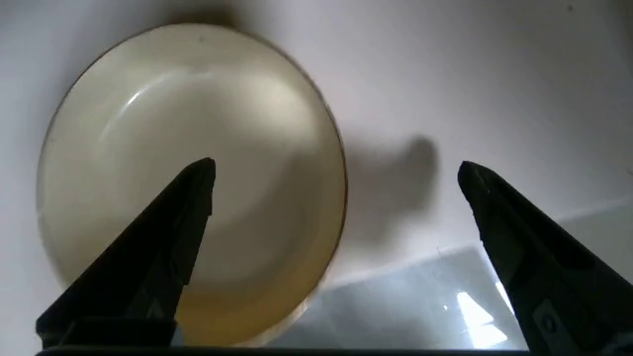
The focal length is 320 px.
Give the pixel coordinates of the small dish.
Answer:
[237,148]

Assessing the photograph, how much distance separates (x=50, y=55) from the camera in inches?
7.38

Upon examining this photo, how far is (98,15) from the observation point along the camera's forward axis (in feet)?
0.613

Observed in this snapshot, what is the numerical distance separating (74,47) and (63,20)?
17mm

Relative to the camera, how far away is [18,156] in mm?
188

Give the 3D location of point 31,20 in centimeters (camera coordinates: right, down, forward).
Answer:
(-16.6, -9.2, 18.9)

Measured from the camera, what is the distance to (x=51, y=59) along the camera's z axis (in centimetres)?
18.8

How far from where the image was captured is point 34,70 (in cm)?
18.8

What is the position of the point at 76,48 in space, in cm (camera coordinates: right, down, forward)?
(-13.8, -7.4, 18.7)

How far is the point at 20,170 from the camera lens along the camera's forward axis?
0.188 m

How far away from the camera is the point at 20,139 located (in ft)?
0.617

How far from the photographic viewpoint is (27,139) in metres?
0.189
